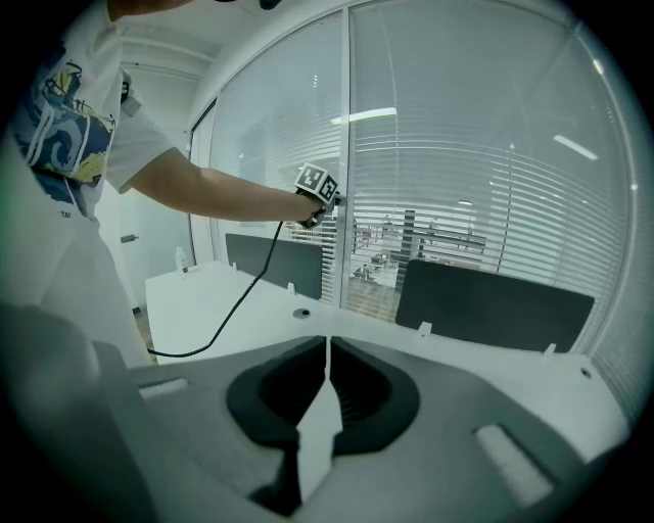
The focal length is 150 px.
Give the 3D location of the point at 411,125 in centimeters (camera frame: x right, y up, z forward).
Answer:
(26.3, 42.3, 35.8)

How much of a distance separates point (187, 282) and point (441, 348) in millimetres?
1269

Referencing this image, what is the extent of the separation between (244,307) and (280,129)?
0.836 metres

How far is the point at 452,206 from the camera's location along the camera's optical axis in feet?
1.186

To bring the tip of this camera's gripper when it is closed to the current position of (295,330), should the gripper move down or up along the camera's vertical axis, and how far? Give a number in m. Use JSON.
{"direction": "down", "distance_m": 0.184}

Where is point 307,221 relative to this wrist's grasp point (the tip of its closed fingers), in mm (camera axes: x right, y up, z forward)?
(-49, 156, 301)

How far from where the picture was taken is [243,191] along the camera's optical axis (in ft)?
0.785

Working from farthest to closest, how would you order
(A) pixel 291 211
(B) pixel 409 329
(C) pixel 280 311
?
(C) pixel 280 311
(B) pixel 409 329
(A) pixel 291 211

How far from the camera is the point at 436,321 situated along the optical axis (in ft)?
1.337

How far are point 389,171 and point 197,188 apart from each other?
1.639 feet

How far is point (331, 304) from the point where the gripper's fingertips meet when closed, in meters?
0.545

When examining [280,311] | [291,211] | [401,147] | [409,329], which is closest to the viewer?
[291,211]

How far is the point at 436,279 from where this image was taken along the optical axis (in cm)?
39.1

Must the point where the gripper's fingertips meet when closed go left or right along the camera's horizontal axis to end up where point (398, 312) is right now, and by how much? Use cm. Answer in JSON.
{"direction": "right", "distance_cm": 24.1}

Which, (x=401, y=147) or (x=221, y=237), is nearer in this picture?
(x=401, y=147)

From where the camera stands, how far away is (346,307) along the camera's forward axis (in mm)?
604

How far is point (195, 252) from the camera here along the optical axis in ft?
5.610

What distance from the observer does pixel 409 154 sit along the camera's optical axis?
0.390 m

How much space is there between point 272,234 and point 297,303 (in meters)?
0.365

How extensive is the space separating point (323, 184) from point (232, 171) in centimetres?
89.9

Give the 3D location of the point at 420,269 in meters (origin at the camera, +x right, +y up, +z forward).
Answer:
(0.272, -0.029, 0.412)

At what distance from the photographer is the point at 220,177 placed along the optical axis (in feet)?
0.690

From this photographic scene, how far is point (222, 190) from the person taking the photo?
21.3 cm

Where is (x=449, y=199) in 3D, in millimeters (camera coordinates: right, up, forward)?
(351, 173, 362)

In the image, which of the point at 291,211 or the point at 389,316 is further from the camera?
the point at 389,316

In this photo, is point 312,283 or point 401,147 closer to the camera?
point 401,147

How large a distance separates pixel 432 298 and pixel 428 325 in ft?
0.305
